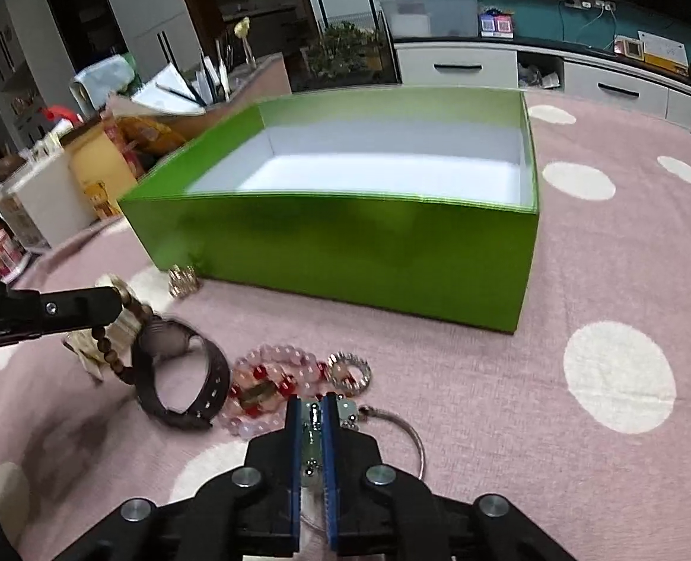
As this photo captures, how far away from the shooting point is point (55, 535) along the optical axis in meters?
0.116

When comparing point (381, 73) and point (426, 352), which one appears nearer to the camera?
point (426, 352)

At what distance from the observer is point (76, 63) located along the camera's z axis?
244.3 centimetres

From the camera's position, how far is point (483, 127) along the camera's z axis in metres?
0.290

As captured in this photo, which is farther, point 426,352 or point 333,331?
point 333,331

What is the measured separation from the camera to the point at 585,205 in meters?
0.247

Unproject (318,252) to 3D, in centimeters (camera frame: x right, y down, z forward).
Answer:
(-1.4, -1.4, 19.1)

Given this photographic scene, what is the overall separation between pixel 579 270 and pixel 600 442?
0.375 ft

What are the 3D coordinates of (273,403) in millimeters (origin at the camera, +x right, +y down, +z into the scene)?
(-34, 58, 164)

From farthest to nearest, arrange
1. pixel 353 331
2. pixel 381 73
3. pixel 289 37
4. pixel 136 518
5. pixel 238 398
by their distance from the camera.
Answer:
1. pixel 289 37
2. pixel 381 73
3. pixel 353 331
4. pixel 238 398
5. pixel 136 518

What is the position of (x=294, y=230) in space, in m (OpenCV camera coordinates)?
(-0.026, -0.026, 0.186)

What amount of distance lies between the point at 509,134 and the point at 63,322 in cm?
34.8

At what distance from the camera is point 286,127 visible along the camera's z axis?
1.216 ft

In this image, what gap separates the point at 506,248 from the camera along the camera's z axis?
142mm

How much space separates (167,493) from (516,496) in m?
0.159

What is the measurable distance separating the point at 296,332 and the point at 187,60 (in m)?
2.869

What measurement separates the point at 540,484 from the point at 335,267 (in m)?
0.145

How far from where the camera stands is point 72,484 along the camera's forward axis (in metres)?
0.142

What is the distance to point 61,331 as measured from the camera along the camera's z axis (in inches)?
5.12

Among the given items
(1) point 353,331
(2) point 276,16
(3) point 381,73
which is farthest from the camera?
(2) point 276,16

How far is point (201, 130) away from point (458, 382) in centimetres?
49.4

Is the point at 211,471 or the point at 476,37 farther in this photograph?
the point at 476,37

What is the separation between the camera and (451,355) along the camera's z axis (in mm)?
174
